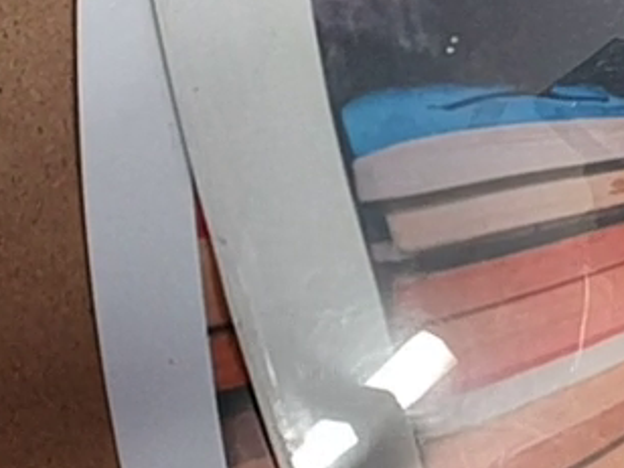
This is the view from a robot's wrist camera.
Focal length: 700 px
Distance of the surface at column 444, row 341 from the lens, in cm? 12.1 cm
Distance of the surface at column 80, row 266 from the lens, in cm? 9.7 cm
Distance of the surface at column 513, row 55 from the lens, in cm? 12.5 cm
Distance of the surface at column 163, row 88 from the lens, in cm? 10.0 cm
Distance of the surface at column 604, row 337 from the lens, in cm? 13.8 cm
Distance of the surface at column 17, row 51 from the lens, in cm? 9.1 cm
